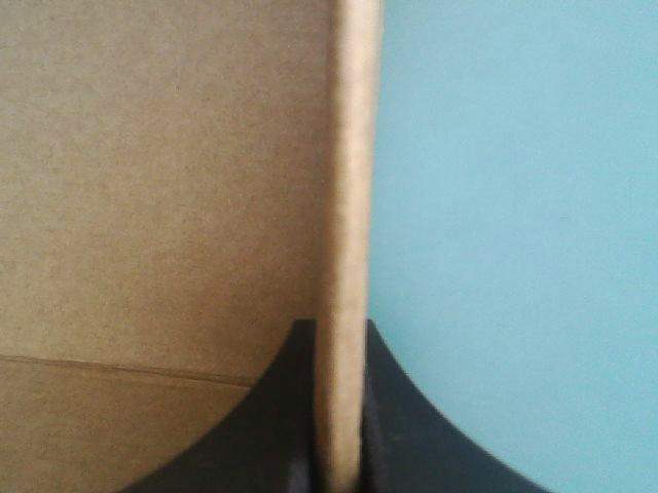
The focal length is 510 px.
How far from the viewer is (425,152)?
28.8 centimetres

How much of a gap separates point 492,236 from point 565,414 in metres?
0.102

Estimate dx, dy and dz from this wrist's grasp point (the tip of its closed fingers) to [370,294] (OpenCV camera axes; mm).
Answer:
(22, 8, 159)

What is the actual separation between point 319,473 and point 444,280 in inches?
8.23

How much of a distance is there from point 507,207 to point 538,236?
0.023 meters

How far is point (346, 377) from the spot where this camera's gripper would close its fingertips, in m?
0.041

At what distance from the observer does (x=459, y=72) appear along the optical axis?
29.2 centimetres

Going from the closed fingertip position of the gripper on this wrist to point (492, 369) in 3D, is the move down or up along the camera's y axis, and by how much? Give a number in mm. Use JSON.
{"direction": "down", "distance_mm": 47}

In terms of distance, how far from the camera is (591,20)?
0.960ft

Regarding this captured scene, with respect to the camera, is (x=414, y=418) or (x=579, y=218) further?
(x=579, y=218)

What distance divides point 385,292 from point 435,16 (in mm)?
160

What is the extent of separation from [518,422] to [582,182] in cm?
13.6

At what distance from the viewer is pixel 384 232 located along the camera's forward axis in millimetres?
285

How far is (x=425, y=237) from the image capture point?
284 millimetres

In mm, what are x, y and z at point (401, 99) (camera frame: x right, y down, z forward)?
(42, -71, 291)

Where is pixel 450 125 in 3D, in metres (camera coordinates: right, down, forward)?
(0.070, -0.055, 0.289)

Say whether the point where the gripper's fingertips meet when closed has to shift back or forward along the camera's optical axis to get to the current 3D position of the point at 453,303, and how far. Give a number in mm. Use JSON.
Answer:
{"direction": "forward", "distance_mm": 158}

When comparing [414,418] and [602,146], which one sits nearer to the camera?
[414,418]

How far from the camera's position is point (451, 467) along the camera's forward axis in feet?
0.213

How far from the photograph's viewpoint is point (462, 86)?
29.1 cm

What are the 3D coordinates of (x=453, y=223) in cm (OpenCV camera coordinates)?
(7.1, 0.0, 28.5)

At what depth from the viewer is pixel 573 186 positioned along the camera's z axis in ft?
0.939

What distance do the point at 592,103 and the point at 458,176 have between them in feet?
0.284

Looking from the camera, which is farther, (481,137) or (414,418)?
(481,137)

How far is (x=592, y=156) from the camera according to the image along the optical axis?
0.943ft
